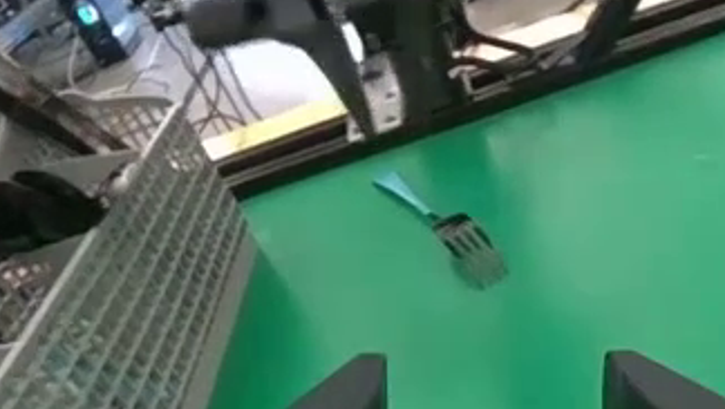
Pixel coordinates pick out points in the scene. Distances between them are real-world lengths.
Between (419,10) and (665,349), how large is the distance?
0.714 ft

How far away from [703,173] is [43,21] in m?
4.694

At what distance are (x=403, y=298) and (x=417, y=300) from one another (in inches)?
0.44

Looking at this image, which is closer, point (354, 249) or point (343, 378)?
point (343, 378)

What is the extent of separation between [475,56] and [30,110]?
1.221ft

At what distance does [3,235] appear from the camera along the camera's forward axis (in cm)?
41.7

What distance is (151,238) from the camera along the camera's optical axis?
44.9 cm

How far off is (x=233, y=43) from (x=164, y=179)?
0.115 metres

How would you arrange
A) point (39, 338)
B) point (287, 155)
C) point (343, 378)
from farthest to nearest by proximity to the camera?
point (287, 155), point (39, 338), point (343, 378)

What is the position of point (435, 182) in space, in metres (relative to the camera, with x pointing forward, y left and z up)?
(0.571, -0.058, 0.017)

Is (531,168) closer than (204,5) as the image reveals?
No

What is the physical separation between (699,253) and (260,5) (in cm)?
27.7

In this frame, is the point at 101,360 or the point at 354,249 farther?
the point at 354,249

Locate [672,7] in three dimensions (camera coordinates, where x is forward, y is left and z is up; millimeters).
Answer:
(624, -271, 172)

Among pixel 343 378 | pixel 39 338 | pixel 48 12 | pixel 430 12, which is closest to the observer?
pixel 343 378

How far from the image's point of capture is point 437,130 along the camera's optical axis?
0.639 m

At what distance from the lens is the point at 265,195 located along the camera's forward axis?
67.2 centimetres

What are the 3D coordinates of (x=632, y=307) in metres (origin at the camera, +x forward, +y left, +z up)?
(0.378, -0.146, -0.056)

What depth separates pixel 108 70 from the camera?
4.406 metres

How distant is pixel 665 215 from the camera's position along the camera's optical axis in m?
0.428

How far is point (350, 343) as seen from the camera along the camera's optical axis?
0.449 m

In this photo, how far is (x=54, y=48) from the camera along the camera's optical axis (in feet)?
14.990

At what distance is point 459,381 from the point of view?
386mm
